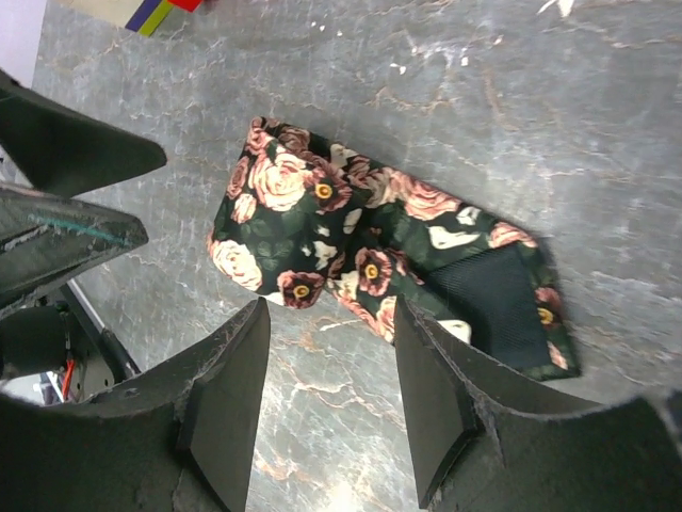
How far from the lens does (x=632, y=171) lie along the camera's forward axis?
166 millimetres

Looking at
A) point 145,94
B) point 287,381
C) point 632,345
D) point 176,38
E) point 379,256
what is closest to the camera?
point 632,345

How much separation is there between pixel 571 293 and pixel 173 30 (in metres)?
0.322

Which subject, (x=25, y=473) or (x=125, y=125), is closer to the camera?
(x=25, y=473)

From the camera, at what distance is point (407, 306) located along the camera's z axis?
5.21 inches

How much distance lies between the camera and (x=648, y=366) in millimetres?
164

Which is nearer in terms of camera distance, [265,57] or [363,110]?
[363,110]

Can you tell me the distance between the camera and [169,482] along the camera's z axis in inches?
2.38

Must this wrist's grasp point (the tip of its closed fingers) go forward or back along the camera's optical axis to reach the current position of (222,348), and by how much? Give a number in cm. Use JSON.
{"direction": "back", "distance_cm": 5.0}

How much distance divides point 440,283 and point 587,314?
59 mm

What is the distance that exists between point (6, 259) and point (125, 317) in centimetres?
22.2

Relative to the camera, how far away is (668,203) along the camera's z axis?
16.0 centimetres

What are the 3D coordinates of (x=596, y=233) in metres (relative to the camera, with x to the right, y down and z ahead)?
(0.096, -0.009, 0.173)

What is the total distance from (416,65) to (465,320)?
120mm

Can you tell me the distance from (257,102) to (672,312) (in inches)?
9.32

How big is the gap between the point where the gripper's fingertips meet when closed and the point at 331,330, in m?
0.105

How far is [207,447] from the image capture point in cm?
7.6

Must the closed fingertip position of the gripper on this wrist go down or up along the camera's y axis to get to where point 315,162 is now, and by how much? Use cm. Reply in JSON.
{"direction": "up", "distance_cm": 5.7}

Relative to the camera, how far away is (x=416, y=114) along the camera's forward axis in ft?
0.715

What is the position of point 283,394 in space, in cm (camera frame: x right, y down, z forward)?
(-3.4, 8.3, 27.4)

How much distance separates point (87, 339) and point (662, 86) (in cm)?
44.4

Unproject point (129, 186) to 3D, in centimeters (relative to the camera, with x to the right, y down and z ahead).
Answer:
(-17.5, -5.8, 37.9)

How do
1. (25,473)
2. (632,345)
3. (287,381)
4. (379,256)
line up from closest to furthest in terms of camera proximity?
(25,473) < (632,345) < (379,256) < (287,381)

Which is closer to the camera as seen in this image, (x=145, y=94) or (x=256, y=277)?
(x=256, y=277)

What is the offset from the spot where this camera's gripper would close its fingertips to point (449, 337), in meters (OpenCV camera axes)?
(0.029, 0.002, -0.042)

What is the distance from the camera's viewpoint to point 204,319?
12.63 inches

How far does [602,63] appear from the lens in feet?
0.561
